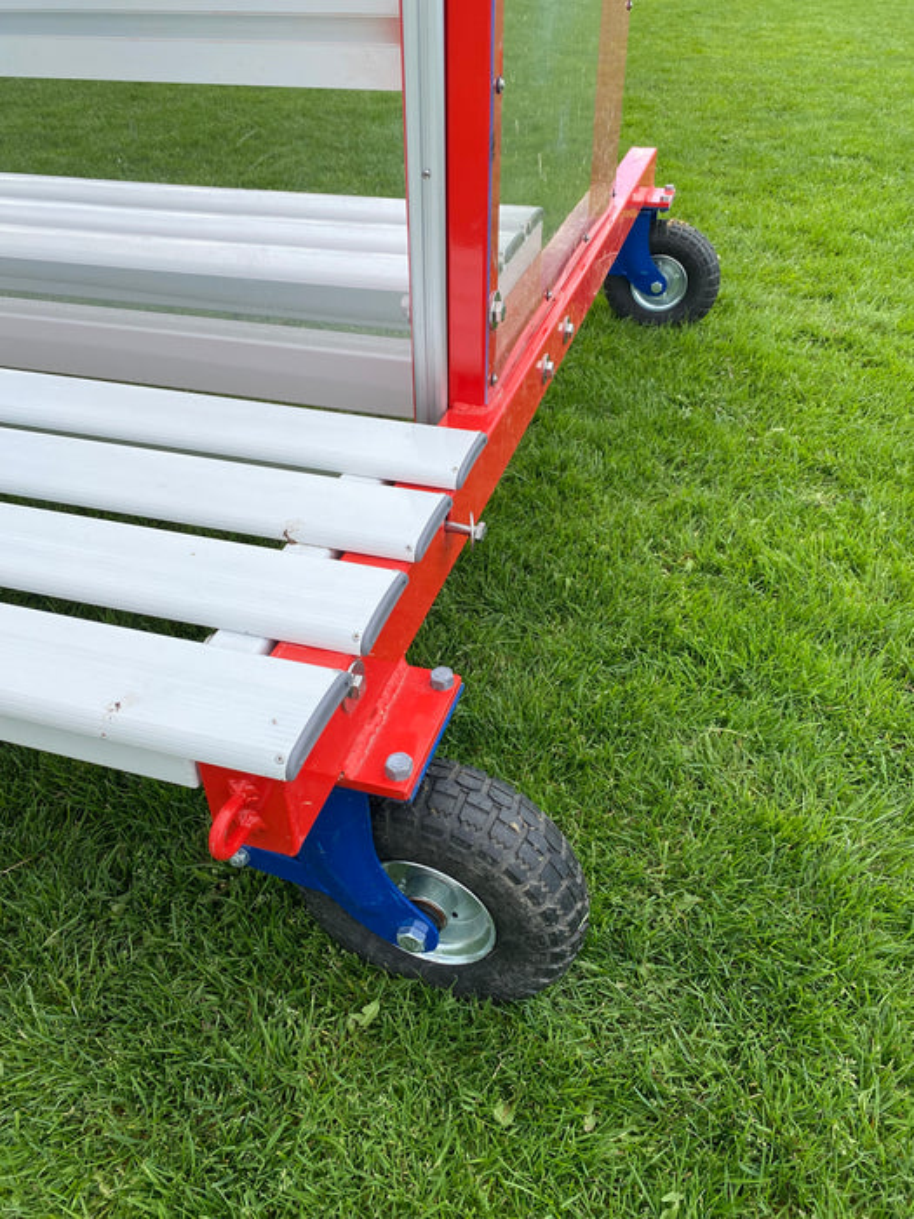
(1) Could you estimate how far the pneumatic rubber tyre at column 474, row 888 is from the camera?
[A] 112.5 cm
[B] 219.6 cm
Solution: [A]
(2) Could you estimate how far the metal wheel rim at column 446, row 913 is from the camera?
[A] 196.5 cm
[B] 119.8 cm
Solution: [B]
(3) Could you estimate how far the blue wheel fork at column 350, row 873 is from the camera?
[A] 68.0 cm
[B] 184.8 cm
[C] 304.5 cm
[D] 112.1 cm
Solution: [D]
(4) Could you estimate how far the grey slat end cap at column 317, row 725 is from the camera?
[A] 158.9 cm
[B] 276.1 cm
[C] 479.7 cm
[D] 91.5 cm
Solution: [D]
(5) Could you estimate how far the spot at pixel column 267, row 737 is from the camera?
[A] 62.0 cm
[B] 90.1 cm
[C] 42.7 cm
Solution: [B]
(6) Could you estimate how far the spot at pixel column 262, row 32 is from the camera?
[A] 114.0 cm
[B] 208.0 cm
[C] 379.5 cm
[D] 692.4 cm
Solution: [A]
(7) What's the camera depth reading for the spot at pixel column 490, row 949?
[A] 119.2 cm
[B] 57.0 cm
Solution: [A]
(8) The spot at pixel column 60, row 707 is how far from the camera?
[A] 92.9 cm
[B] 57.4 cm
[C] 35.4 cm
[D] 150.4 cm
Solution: [A]
